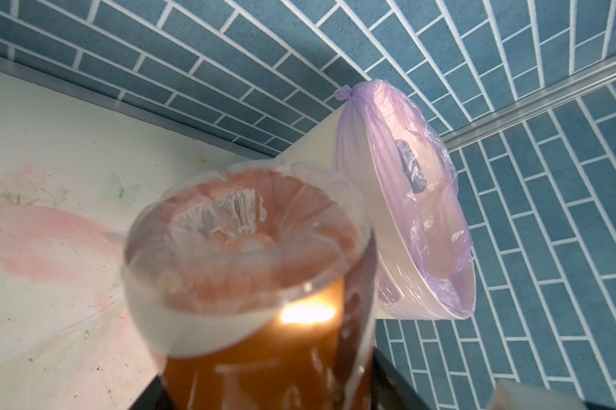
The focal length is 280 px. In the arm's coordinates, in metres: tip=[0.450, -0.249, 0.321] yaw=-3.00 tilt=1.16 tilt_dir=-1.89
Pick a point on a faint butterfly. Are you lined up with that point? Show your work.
Faint butterfly: pixel (126, 193)
Spot straight below the gripper: (69, 355)
Gap right in the image ≈ 0.011 m
Gap up in the image ≈ 0.182 m
Image right, in the arm's axes = (cos(yaw), sin(yaw)) = (cos(-3.00), sin(-3.00)) = (-0.990, -0.141)
Image up, in the arm's axes = (-sin(yaw), cos(yaw)) = (0.141, -0.990)
Move = gap right × image right + gap up × image up = 0.011 × (-0.990, -0.141) + 0.182 × (0.141, -0.990) = (0.015, -0.182) m
Target = tip + move = (0.450, -0.249) + (0.015, -0.182) = (0.465, -0.431) m
Distance to move = √(0.015² + (-0.182)²) = 0.183 m
Lined up (within 0.02 m)? 0.183 ≥ 0.02, so no
